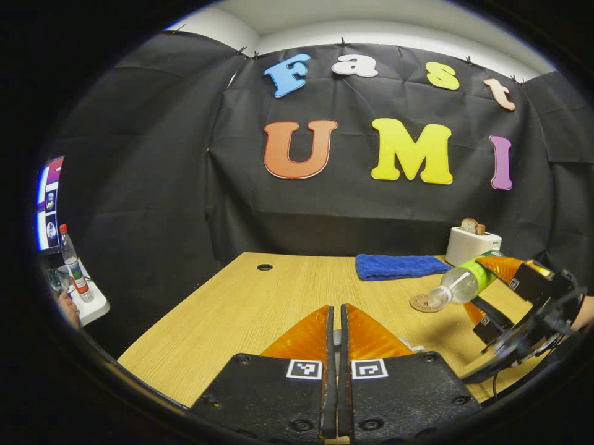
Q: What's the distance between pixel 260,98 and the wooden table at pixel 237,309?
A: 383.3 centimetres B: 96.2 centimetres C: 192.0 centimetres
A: B
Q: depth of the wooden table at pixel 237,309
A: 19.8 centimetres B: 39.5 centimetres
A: B
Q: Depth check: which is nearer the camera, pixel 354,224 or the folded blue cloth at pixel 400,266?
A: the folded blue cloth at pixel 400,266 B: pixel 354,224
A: A
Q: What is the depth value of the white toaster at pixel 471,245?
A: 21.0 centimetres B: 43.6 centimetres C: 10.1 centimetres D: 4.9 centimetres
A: B
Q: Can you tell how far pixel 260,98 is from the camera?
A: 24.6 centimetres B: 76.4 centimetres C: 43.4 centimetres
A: B
